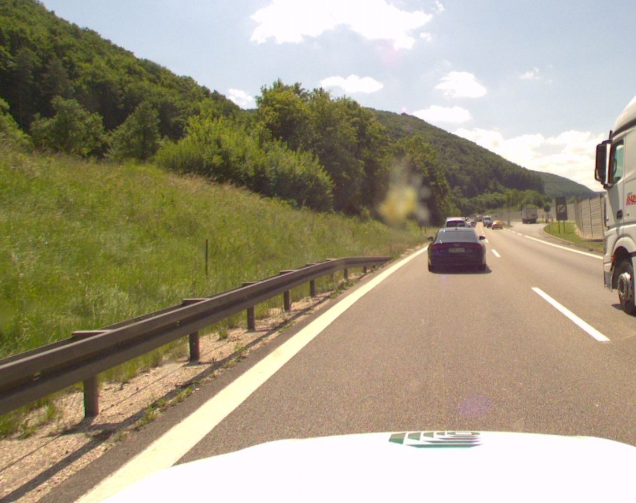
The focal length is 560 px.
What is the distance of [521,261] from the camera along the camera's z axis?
2084cm

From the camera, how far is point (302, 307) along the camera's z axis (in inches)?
429

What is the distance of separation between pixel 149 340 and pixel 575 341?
4.91m

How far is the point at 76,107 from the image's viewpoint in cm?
8301

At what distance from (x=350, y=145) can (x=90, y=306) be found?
1778 inches

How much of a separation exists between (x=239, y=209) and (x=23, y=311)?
51.1 feet

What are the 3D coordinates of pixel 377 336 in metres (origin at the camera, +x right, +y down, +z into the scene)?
(0.86, 1.13, 7.62)

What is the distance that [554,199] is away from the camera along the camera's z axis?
49.6 m

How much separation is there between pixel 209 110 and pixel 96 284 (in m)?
33.6

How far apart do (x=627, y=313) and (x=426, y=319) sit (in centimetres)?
335

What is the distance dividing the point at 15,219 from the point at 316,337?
7.17m

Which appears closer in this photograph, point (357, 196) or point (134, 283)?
point (134, 283)

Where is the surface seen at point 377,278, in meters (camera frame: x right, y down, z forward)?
(1.81, 0.76, 16.09)

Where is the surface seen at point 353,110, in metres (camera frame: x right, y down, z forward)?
(4.38, -15.95, 63.63)

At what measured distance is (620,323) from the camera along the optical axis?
771cm

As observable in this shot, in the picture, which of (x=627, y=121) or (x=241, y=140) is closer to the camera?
(x=627, y=121)

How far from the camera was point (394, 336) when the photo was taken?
7719mm

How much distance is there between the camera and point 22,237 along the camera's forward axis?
11.3 metres

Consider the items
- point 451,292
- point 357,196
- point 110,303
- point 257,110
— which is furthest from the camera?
point 257,110

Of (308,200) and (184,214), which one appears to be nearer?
(184,214)

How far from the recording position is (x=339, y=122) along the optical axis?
52628mm

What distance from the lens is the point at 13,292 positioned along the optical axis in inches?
370

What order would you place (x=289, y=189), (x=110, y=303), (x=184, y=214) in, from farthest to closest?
(x=289, y=189) > (x=184, y=214) > (x=110, y=303)
